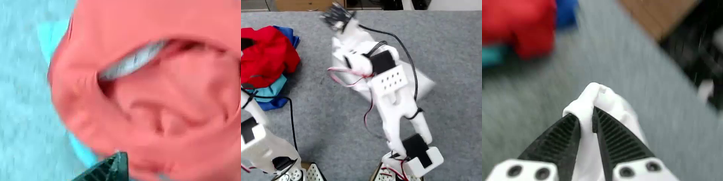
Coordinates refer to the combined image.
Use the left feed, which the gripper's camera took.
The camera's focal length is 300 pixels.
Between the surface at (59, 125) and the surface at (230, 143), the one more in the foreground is the surface at (230, 143).
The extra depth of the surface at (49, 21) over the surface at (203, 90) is 12 centimetres.
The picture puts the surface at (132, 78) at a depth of 24 centimetres.
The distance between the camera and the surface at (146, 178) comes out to 22 centimetres.
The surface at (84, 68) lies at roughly 24 centimetres from the camera.
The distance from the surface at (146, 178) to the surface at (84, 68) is 10 centimetres.
